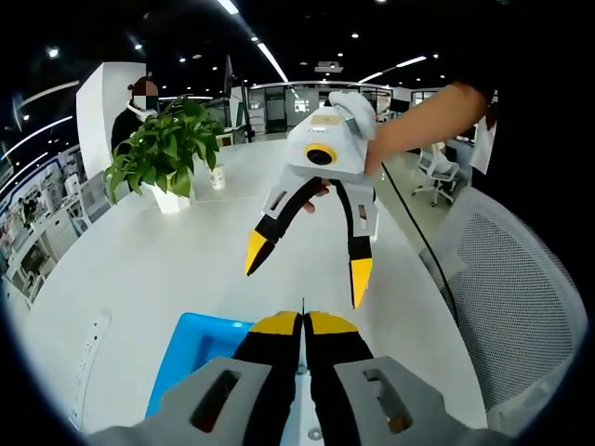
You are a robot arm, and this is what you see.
**The point at (x=376, y=345) and the point at (x=221, y=105): which is further from the camera?**
Out of the point at (x=376, y=345) and the point at (x=221, y=105), the one further from the camera is the point at (x=221, y=105).

**The point at (x=429, y=210): how much farther than the point at (x=309, y=308)?**
The point at (x=429, y=210) sits deeper in the scene than the point at (x=309, y=308), by 170 centimetres.

**What's the distance to the point at (x=174, y=306) from the camera position?**
The range from the camera to the point at (x=174, y=306) is 25 centimetres.

**camera to the point at (x=208, y=102) distance pls**
The point at (x=208, y=102) has a depth from the camera of 435 centimetres.

**Checking: how far is the point at (x=215, y=229) from my camera right now?**
From the lens, the point at (x=215, y=229) is about 43 centimetres away.

**How far from the point at (x=376, y=345) is the point at (x=221, y=105)?**
As the crow flies, the point at (x=221, y=105) to the point at (x=376, y=345) is 586 centimetres.

**Not the pixel distance, the real one: how far is the point at (x=208, y=102) from the point at (x=215, y=229)?**
The point at (x=208, y=102) and the point at (x=215, y=229) sit about 574 centimetres from each other.

**Please determine how far apart the point at (x=309, y=308) and the point at (x=174, y=306) are.**
The point at (x=309, y=308) and the point at (x=174, y=306) sit about 22 centimetres from each other.

